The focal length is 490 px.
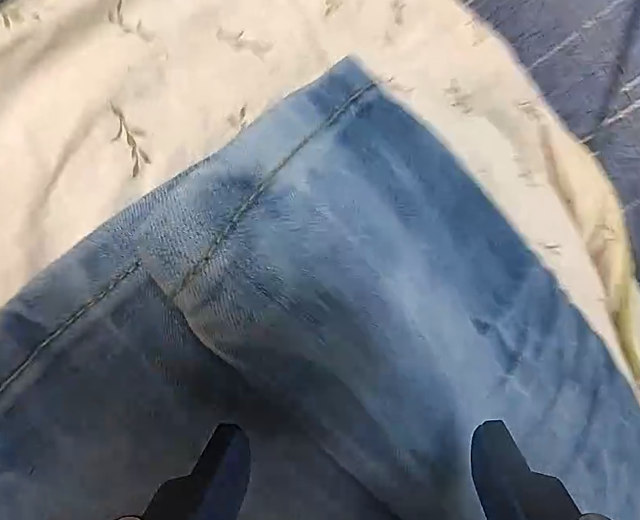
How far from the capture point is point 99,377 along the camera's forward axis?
0.346 ft

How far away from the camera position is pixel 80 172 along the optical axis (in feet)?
0.478

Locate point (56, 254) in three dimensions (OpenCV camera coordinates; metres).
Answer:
(-0.079, -0.003, 0.133)

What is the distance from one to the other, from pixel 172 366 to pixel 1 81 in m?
0.113

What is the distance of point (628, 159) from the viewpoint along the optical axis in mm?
248

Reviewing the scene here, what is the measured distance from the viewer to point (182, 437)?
0.108m

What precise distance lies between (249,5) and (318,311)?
15.9cm

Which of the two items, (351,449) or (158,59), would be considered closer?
(351,449)

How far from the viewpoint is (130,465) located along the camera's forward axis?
0.328 feet

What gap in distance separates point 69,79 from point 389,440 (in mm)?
158

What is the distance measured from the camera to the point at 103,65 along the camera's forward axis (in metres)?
0.159

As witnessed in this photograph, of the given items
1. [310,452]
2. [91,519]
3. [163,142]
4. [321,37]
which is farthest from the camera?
[321,37]

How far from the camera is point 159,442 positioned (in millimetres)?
105

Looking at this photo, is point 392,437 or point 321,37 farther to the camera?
point 321,37

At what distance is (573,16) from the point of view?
0.231 meters

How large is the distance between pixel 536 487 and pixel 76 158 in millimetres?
158

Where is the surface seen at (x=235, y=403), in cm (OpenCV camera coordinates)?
(-2.1, 3.6, 11.8)
